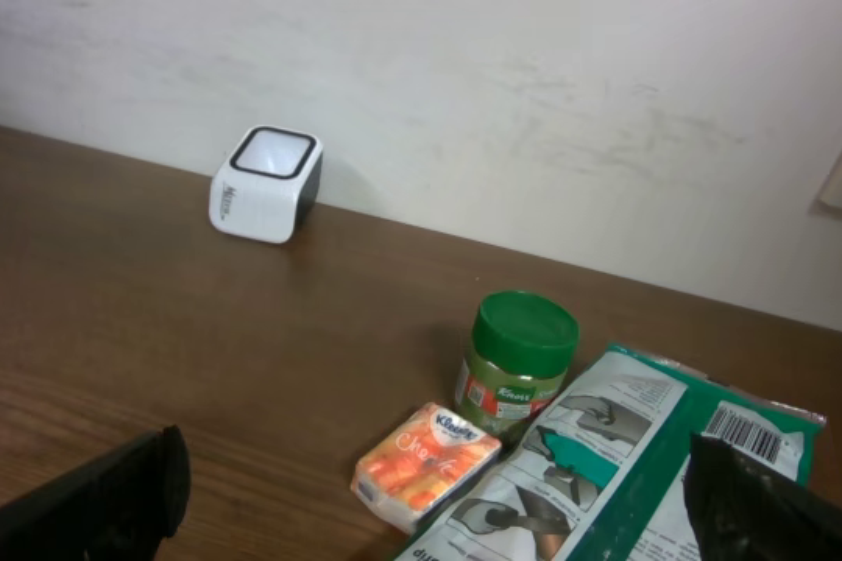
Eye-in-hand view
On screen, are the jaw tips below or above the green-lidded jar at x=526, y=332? below
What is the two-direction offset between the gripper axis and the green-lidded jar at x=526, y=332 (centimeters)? right by 6.0 cm / down by 8.6 cm
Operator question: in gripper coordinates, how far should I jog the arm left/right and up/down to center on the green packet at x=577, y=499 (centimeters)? right by 7.5 cm / down by 13.2 cm
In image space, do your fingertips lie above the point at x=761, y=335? no
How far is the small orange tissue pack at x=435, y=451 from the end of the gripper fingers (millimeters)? 206 mm
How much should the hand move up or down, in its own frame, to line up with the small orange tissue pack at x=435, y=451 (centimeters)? down by 13.9 cm
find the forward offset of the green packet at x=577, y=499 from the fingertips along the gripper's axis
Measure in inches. 4.3 in
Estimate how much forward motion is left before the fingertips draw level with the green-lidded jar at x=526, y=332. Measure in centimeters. 19.5 cm
